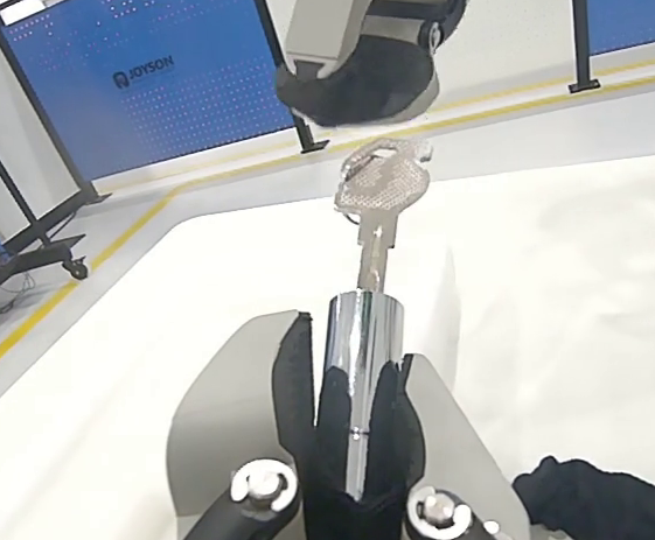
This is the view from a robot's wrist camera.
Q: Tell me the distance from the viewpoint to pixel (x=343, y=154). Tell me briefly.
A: 3067mm.
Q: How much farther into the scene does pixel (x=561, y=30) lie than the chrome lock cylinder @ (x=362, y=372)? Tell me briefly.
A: About 2674mm.
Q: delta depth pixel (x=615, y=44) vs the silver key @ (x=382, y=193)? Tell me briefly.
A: 2532mm more distance.
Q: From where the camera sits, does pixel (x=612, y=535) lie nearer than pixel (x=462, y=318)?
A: yes
